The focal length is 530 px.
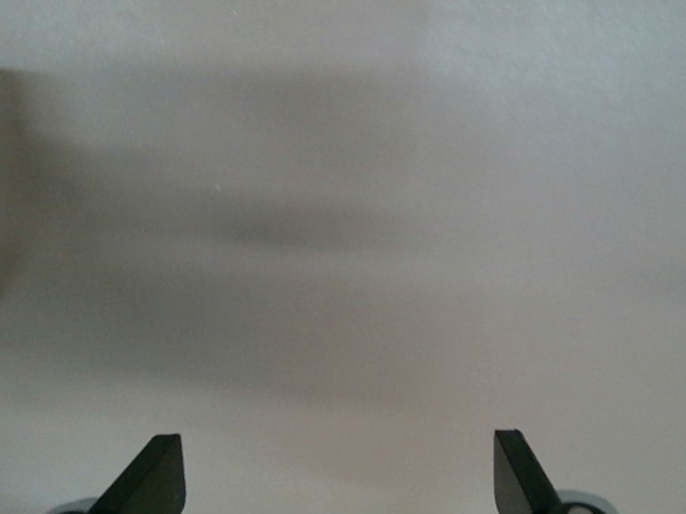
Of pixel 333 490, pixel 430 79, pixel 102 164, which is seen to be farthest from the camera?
pixel 333 490

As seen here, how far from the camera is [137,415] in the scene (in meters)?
0.525

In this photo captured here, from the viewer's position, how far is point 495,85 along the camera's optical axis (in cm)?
37.3

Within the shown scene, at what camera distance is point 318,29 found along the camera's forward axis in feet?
1.245

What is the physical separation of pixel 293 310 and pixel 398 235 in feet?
0.373

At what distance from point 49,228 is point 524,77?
16.14 inches

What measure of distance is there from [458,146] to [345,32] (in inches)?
4.61

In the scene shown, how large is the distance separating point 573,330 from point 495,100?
0.199m

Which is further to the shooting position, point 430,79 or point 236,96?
point 236,96

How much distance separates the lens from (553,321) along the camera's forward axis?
0.426 metres

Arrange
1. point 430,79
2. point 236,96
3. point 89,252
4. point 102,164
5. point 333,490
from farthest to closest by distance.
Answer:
1. point 333,490
2. point 89,252
3. point 102,164
4. point 236,96
5. point 430,79

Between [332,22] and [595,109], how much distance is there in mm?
200

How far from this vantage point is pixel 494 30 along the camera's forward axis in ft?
1.184

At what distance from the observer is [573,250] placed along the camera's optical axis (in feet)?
1.326

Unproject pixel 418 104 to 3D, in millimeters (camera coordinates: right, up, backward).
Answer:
(56, 113, -386)

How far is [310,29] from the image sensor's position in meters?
0.380

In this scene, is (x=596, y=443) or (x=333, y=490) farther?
(x=333, y=490)

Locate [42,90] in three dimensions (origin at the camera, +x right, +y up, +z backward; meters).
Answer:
(-0.238, 0.132, -0.429)

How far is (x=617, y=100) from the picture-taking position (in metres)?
0.363

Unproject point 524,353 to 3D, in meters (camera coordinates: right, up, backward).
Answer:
(0.154, -0.082, -0.440)

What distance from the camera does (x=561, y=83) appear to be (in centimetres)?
36.6

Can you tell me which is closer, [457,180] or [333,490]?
[457,180]

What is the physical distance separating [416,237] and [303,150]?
0.112m
